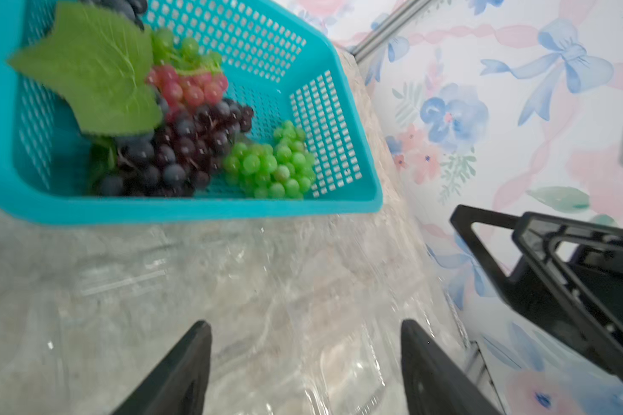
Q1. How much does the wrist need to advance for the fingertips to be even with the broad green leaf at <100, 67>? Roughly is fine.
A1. 5 in.

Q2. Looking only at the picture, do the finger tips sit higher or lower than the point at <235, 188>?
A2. Lower.

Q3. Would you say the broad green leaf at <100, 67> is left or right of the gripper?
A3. Left.

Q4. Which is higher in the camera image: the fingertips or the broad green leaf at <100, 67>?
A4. The broad green leaf at <100, 67>.

